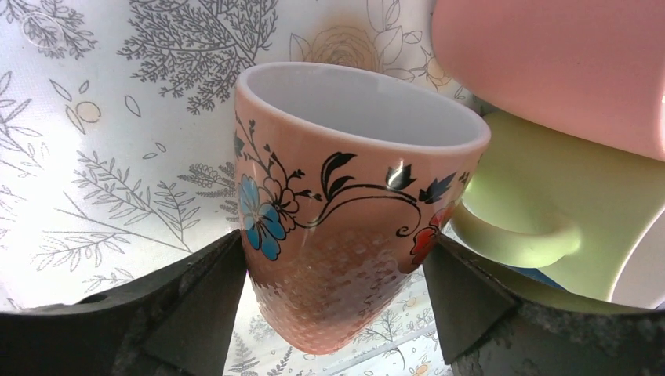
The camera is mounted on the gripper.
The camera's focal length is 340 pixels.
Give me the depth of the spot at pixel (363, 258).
It's 9.2 centimeters away.
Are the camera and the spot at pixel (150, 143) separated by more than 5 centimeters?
yes
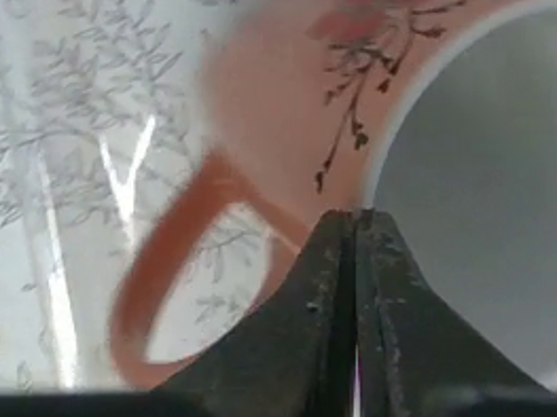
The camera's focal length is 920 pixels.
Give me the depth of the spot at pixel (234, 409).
It's 7.3 centimeters away.
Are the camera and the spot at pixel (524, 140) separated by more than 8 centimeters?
yes
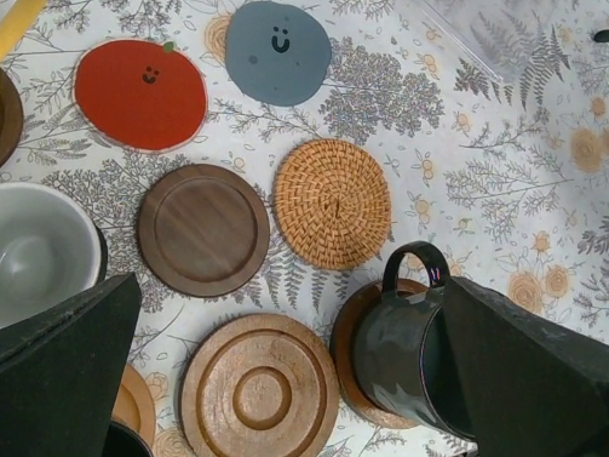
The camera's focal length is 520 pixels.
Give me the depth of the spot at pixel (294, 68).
It's 39.9 centimeters away.
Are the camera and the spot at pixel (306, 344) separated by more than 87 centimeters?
no
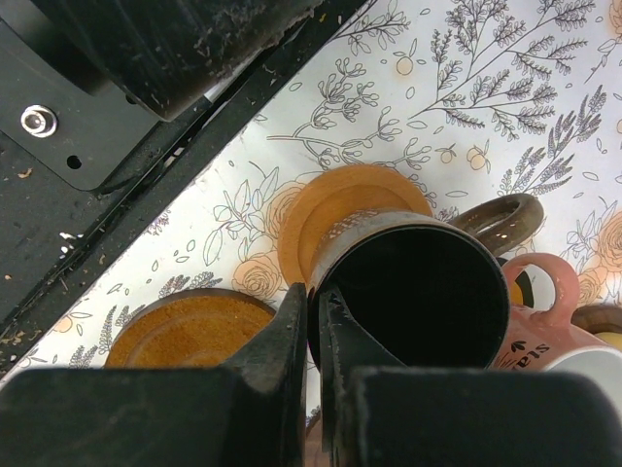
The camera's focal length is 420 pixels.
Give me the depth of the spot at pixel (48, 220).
It's 20.4 centimeters away.
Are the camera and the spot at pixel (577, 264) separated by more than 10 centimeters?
yes
